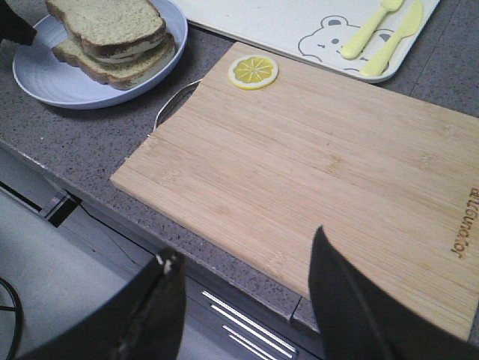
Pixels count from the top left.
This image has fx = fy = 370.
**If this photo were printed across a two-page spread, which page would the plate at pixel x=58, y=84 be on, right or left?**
left

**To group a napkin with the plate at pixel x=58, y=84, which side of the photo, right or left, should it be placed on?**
left

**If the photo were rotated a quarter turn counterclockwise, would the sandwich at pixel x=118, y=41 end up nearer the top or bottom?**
bottom

